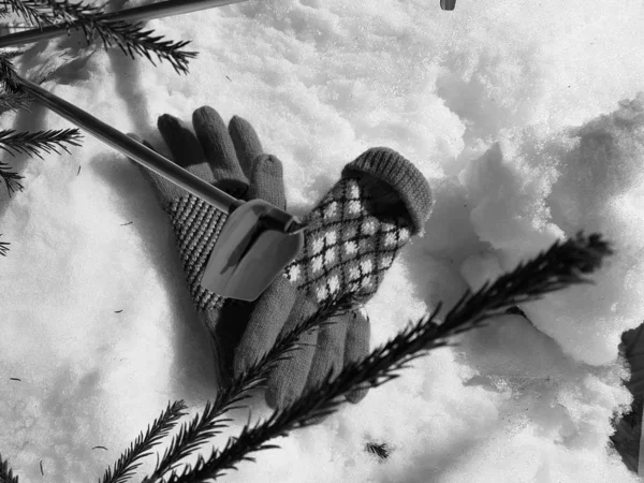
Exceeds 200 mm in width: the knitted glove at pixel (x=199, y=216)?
nope

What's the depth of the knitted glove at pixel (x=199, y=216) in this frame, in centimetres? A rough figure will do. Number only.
67

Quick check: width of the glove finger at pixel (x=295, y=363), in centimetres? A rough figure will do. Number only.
2

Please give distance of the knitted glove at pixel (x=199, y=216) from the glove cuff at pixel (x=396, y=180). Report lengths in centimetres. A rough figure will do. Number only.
16

